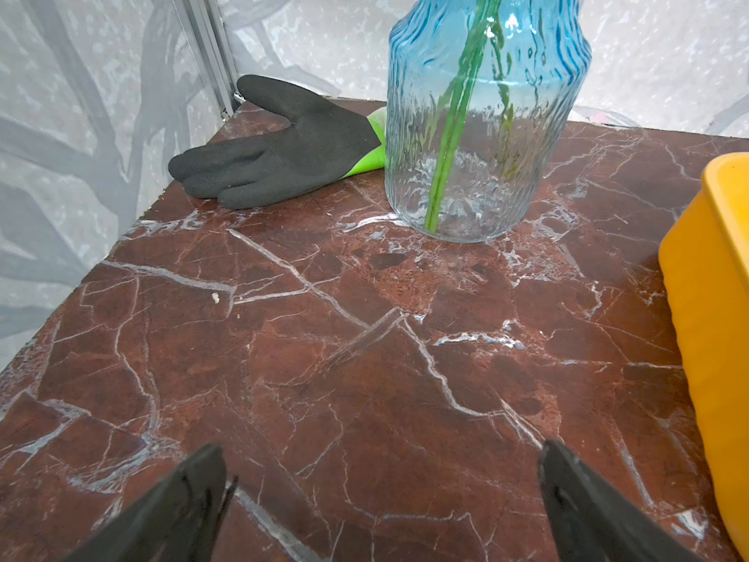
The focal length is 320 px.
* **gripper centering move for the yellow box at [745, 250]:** right by 0.179 meters, up by 0.030 meters
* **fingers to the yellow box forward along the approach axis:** 0.081 meters
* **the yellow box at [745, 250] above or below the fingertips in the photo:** above
